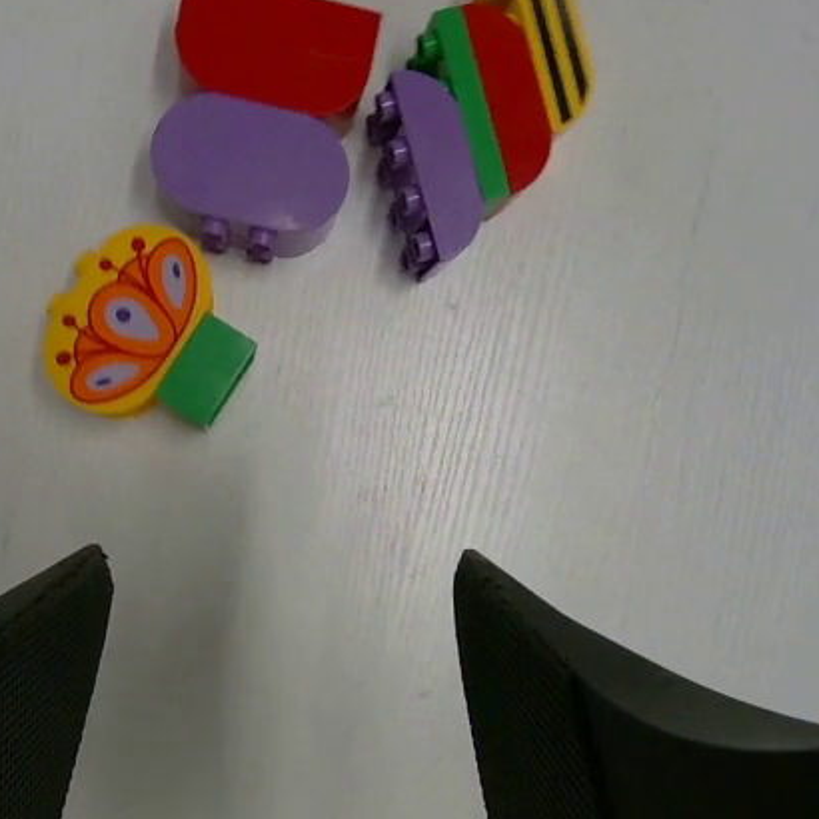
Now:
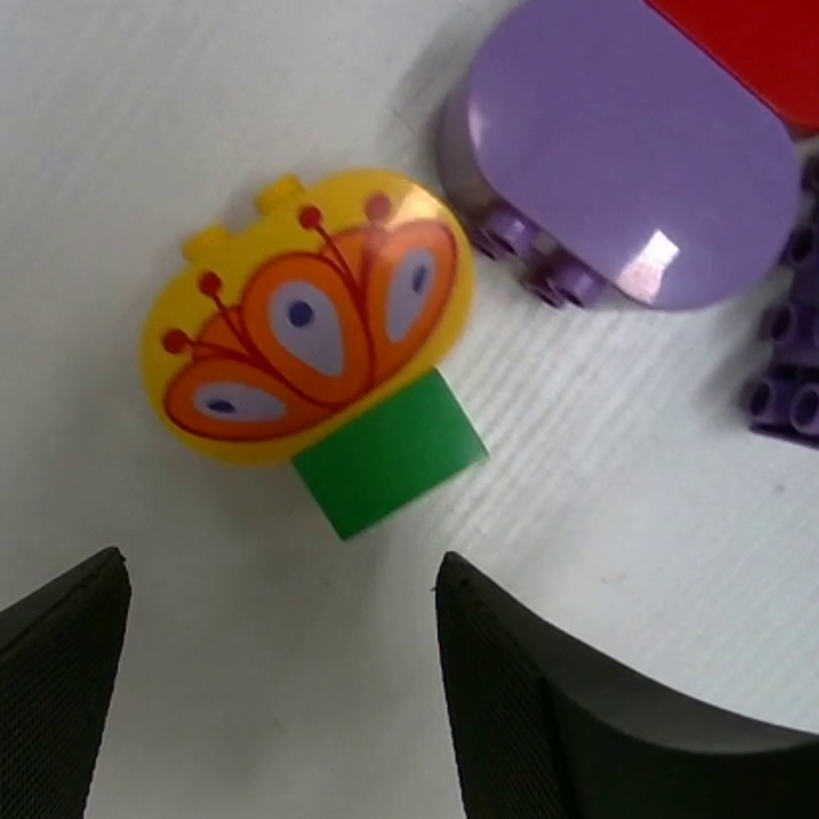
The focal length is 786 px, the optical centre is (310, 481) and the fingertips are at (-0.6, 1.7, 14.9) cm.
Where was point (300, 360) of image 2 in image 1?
[133, 339]
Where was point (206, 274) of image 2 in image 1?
[65, 316]
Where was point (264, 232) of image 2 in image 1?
[85, 282]
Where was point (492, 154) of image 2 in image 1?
[182, 195]
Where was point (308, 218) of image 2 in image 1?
[105, 265]
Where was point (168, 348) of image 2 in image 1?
[62, 363]
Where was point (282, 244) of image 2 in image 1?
[97, 284]
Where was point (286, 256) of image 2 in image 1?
[102, 289]
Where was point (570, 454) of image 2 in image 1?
[324, 341]
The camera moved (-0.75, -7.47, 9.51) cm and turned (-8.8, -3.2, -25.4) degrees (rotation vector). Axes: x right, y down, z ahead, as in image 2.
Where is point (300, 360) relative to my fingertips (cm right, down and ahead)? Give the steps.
Match in image 1: (133, 339)
Lens distortion: small
Without the rotation = (133, 339) rotated by (8.8, 3.2, 25.4) degrees = (278, 159)
Shift in y = 159 - 360 = -201 px
Pixels from centre = 159 - 481 = -322 px
Depth = (focal length * move down - pixels from centre * move ahead) / shift = (786 * (-7.47) - (-322) * 9.51) / (-201) = (-5871.42 - (-3062.22)) / (-201) = -2809.2 / (-201) = 14.0 cm
Right of the camera = (x - centre x) * depth / focal length = (300 - 310) * 14.0 / 786 = -0.2 cm
Down from the camera = (y - centre y) * depth / focal length = (360 - 481) * 14.0 / 786 = -2.2 cm
Offset = (right, down, depth) - fingertips = (-0.2, -2.2, 14.0) - (-0.6, 1.7, 14.9) = (0.4, -3.9, -0.9) cm
Would the fingertips close on that exact spot? no
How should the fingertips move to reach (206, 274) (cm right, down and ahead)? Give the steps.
Match in image 1: (65, 316)
Lens distortion: small
Without the rotation = (65, 316) rotated by (8.8, 3.2, 25.4) degrees = (224, 106)
Shift in y = 106 - 274 = -168 px
Pixels from centre = 106 - 481 = -375 px
Depth = (focal length * move down - pixels from centre * move ahead) / shift = (786 * (-7.47) - (-375) * 9.51) / (-168) = (-5871.42 - (-3566.25)) / (-168) = -2305.17 / (-168) = 13.7 cm
Right of the camera = (x - centre x) * depth / focal length = (206 - 310) * 13.7 / 786 = -1.8 cm
Down from the camera = (y - centre y) * depth / focal length = (274 - 481) * 13.7 / 786 = -3.6 cm
Offset = (right, down, depth) - fingertips = (-1.8, -3.6, 13.7) - (-0.6, 1.7, 14.9) = (-1.2, -5.3, -1.2) cm
Would the fingertips close on that exact spot? no
